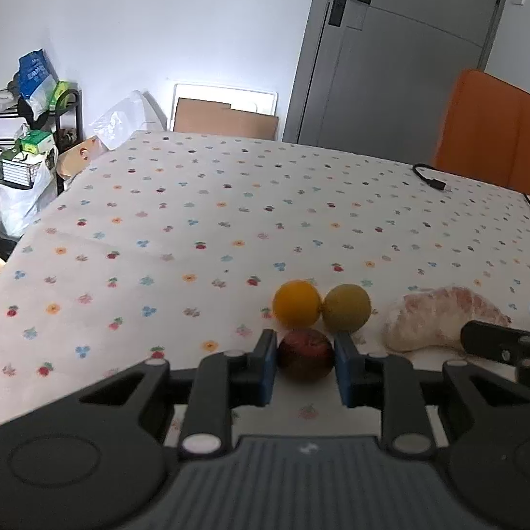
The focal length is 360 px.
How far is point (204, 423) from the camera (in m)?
0.066
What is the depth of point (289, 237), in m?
0.251
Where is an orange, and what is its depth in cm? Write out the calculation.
Location: (296, 302)
Edge pixels: (272, 304), (321, 304)
Span in the image = 321 - 272 = 49 px
Actual span ~ 2.4 cm
Depth = focal length * actual span / span in the image = 360 * 2.4 / 49 = 17.6 cm
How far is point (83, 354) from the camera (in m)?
0.140
